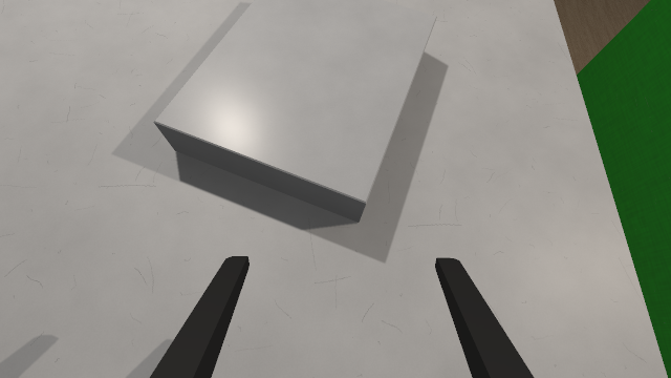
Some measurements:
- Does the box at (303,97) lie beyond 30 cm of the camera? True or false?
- False
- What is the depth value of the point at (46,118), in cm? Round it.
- ~23 cm
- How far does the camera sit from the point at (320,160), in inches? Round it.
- ~8 in
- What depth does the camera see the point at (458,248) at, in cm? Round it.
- ~21 cm
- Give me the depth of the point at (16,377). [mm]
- ~164 mm
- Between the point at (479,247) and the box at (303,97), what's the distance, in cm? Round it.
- ~16 cm
